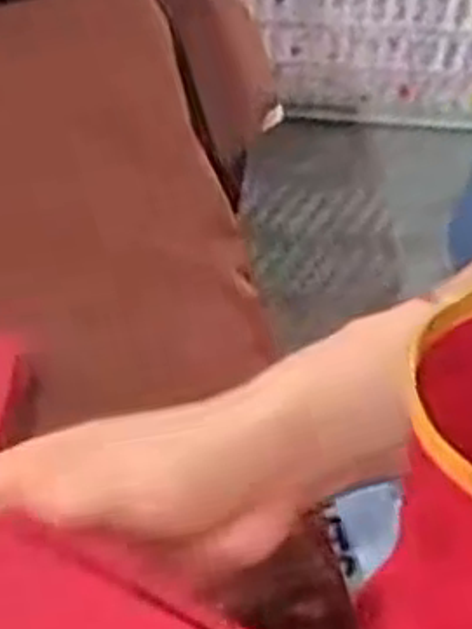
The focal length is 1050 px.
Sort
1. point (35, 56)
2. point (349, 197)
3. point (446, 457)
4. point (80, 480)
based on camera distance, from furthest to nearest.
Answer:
point (349, 197), point (35, 56), point (80, 480), point (446, 457)

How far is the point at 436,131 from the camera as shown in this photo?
1213 millimetres

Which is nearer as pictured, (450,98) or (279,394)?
(279,394)

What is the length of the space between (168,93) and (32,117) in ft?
0.29

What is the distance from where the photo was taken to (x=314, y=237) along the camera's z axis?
111.6 centimetres

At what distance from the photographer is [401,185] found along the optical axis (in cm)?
116.1

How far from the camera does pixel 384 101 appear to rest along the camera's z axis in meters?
1.21

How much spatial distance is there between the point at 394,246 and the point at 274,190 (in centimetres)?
14.2

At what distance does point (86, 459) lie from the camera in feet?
1.01

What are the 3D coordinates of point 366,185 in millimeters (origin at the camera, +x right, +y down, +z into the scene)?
(140, -137, 1156)

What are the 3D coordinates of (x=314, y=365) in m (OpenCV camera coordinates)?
(0.024, 0.016, 0.331)

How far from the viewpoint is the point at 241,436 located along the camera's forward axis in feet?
1.04

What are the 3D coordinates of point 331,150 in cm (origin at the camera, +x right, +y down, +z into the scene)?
(10.3, -17.7, 117.0)

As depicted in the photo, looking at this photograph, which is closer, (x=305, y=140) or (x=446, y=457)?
(x=446, y=457)

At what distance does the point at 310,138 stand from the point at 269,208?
0.12 metres

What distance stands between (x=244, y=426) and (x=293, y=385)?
0.02 meters

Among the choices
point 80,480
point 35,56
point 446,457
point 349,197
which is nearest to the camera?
point 446,457

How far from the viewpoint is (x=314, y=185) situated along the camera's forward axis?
113.8 cm

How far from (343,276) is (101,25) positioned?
59.0cm

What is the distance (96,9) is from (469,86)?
720 millimetres

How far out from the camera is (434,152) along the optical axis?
119.8cm

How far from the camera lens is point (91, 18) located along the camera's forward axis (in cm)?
56.5

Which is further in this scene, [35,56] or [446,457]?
[35,56]
